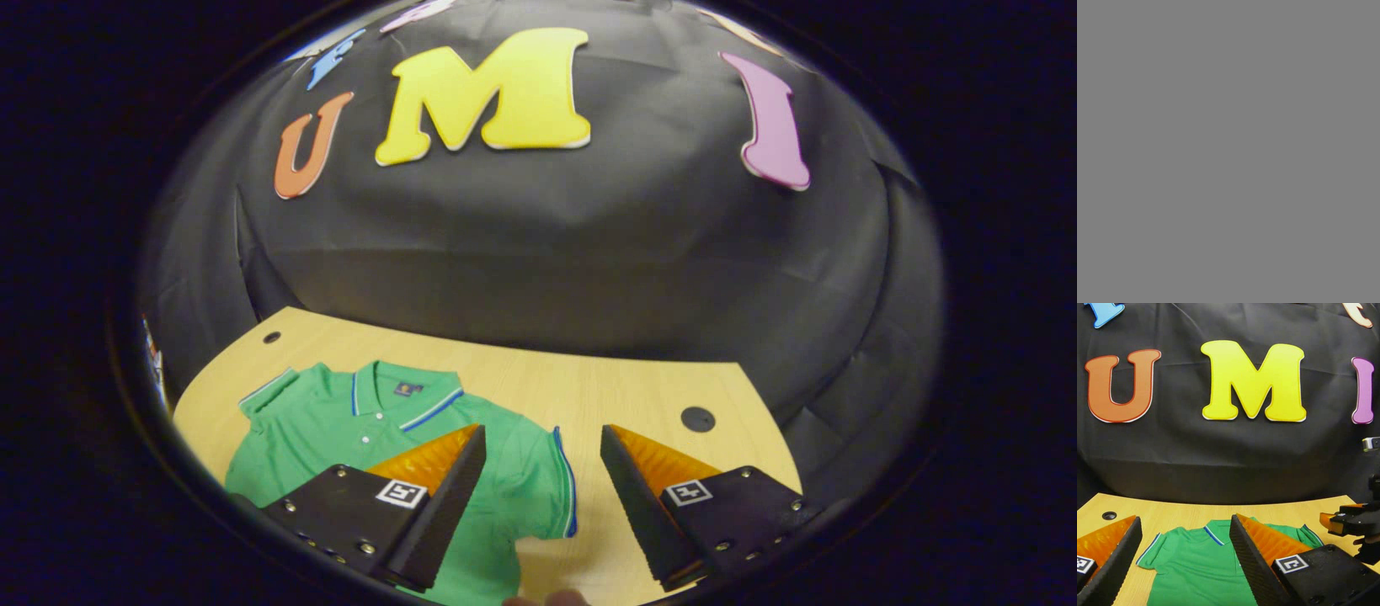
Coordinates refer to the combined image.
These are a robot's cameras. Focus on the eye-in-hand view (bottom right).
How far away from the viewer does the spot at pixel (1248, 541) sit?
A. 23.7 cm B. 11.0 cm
B. 11.0 cm
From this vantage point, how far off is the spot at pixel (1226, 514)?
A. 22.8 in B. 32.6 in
A. 22.8 in
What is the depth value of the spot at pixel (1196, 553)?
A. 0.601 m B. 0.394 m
B. 0.394 m
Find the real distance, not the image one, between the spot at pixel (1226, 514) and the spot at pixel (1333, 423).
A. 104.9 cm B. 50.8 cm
B. 50.8 cm
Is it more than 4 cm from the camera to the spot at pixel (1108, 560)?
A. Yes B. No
A. Yes
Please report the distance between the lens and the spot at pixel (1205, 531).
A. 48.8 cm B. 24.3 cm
A. 48.8 cm
